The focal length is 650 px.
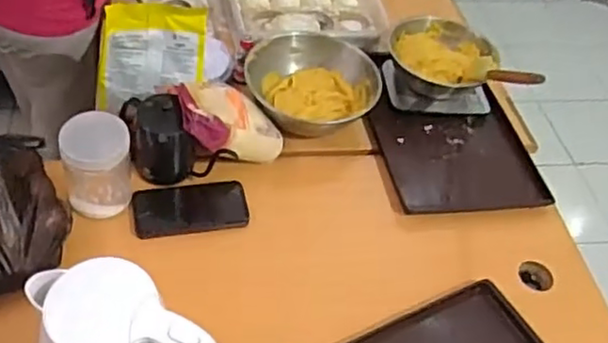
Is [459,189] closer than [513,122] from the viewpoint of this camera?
Yes

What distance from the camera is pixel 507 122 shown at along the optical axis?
1146mm

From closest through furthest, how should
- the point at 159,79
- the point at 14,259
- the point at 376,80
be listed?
1. the point at 14,259
2. the point at 159,79
3. the point at 376,80

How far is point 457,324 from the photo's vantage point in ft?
2.881

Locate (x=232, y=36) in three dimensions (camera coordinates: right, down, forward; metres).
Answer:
(-0.135, -0.256, 1.213)

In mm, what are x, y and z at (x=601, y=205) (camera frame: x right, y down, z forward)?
(917, 104, 2102)

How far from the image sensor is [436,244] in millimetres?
962

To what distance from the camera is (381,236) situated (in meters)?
0.945

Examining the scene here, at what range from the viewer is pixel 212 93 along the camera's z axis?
3.077 feet

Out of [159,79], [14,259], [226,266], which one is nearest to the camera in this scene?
[14,259]

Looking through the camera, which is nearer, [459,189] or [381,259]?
[381,259]

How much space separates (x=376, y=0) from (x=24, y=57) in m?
0.680

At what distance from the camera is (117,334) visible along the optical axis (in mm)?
584

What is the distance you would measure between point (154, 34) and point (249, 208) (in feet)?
0.955

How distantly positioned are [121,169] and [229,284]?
228 millimetres

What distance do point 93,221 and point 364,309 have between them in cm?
38.4

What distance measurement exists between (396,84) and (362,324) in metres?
0.485

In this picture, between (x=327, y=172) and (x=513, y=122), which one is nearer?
(x=327, y=172)

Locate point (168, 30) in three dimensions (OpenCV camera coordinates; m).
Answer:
(-0.199, -0.206, 0.929)

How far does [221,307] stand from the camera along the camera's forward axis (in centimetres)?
83.5

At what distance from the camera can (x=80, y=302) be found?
60.2 centimetres

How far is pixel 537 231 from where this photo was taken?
101.1 centimetres

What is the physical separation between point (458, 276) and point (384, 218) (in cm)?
13.1
